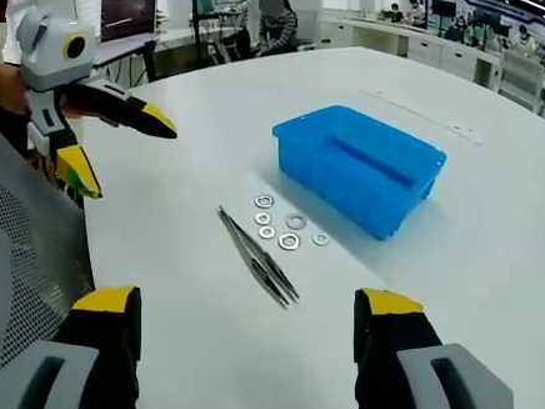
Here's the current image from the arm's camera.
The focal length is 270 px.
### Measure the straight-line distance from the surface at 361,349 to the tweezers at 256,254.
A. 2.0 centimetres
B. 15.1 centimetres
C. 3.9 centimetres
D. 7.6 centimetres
B.

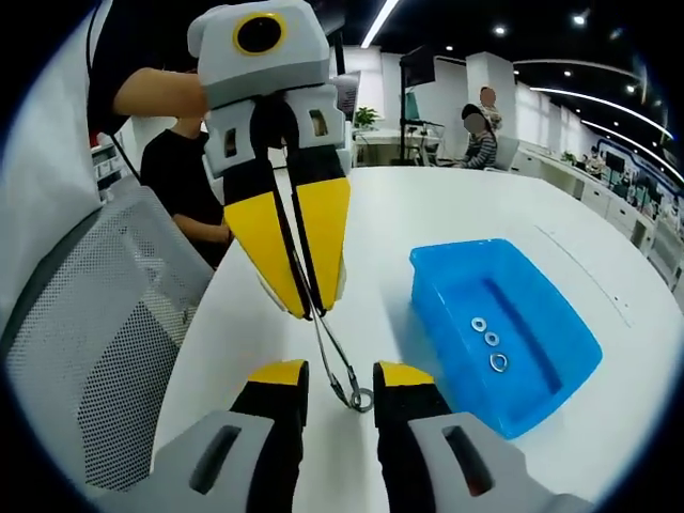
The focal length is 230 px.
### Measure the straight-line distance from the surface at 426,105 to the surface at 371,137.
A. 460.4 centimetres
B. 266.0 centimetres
B.

